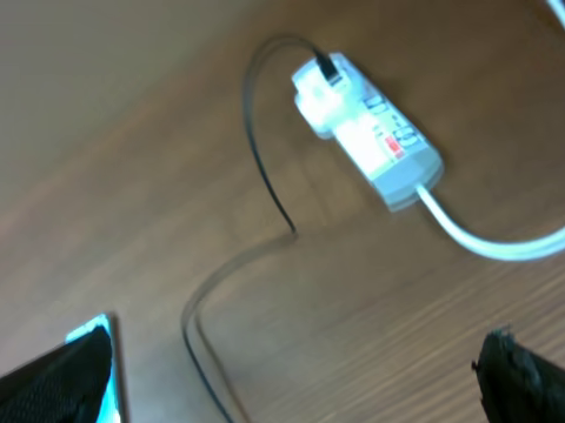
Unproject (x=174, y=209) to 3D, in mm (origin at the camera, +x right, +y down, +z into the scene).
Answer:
(-136, -2, 490)

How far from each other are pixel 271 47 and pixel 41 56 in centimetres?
31.1

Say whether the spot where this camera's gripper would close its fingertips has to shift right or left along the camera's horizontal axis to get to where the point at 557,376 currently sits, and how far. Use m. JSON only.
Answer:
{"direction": "right", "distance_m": 0.048}

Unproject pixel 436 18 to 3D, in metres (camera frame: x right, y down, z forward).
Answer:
(0.179, -0.225, 0.435)

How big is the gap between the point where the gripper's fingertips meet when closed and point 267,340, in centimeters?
28.3

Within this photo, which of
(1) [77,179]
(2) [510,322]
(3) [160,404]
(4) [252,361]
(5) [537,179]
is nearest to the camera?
(2) [510,322]

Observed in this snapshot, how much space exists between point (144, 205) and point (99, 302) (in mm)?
135

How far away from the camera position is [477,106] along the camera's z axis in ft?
1.203

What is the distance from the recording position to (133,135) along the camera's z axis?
0.594 m

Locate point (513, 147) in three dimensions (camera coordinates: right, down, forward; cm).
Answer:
(20.9, -5.8, 33.5)

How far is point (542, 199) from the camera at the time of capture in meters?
0.308

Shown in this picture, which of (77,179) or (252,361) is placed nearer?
(252,361)

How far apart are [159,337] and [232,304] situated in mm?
95

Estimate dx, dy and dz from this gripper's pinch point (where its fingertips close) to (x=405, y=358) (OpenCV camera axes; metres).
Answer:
(0.097, 0.085, 0.210)

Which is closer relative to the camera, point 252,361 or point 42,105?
point 252,361

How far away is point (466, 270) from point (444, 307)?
0.036 m

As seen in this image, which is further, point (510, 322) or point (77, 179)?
point (77, 179)

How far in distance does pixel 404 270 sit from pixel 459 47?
0.255 m

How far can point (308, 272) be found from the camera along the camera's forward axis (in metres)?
0.373

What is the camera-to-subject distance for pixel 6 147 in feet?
1.932

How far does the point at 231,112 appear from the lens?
1.705 feet

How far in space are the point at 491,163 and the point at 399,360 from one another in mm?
192

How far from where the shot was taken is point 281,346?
0.355 metres

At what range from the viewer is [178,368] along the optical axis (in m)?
0.393

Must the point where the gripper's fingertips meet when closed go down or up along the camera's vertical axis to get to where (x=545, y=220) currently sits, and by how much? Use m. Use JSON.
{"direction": "up", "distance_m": 0.027}

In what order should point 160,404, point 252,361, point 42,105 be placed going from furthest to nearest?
point 42,105 → point 160,404 → point 252,361

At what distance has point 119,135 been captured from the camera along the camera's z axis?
612mm
